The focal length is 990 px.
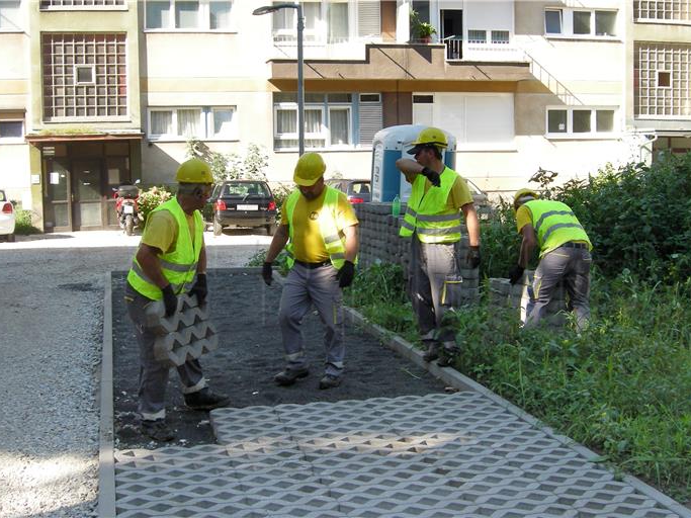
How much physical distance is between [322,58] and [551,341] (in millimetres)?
26010

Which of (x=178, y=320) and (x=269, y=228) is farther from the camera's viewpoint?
(x=269, y=228)

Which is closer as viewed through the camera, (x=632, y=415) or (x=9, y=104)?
(x=632, y=415)

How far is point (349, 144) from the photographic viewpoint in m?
34.1

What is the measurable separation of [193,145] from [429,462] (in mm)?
27167

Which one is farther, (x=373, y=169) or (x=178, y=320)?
(x=373, y=169)

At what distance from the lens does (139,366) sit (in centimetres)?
907

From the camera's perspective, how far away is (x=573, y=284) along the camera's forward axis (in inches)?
370

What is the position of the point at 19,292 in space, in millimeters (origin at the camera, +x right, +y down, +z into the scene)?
(-5003, 520, 15273)

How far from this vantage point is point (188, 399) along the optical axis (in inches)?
291

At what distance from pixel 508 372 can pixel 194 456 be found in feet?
8.84

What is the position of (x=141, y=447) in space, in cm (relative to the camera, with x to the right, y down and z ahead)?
(-133, 123, 648)

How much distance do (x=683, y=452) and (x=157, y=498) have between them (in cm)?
304

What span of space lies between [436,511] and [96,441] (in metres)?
2.75

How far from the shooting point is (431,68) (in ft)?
110

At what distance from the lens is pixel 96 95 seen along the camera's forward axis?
32044 mm

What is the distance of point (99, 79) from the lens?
32.0m

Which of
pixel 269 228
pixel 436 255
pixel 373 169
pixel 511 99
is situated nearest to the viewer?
pixel 436 255

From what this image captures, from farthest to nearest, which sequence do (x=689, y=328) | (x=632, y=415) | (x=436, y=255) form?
(x=689, y=328)
(x=436, y=255)
(x=632, y=415)

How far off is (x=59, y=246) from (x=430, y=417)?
64.4 ft

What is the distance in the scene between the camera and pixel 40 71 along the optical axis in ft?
103

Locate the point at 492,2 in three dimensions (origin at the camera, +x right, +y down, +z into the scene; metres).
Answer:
(5.10, -8.92, 34.55)

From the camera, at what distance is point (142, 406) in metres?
6.77
